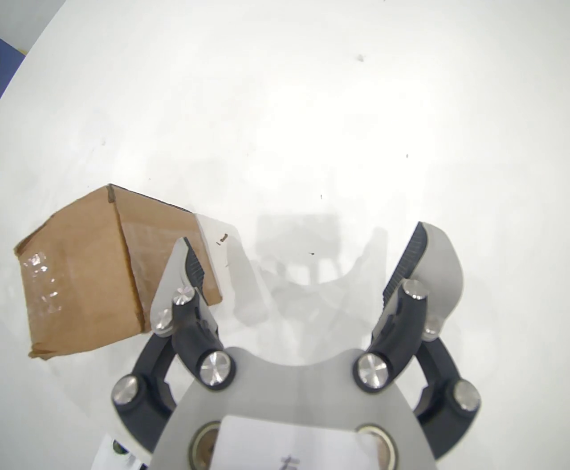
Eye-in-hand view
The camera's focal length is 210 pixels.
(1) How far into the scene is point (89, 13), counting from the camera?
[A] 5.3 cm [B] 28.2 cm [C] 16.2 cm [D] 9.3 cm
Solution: [B] 28.2 cm
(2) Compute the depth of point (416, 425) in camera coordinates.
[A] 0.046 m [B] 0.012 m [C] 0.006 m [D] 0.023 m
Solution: [A] 0.046 m
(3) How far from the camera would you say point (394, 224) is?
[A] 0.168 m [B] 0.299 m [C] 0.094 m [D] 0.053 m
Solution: [A] 0.168 m
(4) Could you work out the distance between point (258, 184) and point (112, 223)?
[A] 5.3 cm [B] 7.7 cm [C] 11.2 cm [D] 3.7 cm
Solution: [C] 11.2 cm
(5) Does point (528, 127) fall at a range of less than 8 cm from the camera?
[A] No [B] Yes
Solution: [A] No
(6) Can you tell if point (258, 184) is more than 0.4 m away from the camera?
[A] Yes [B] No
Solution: [B] No
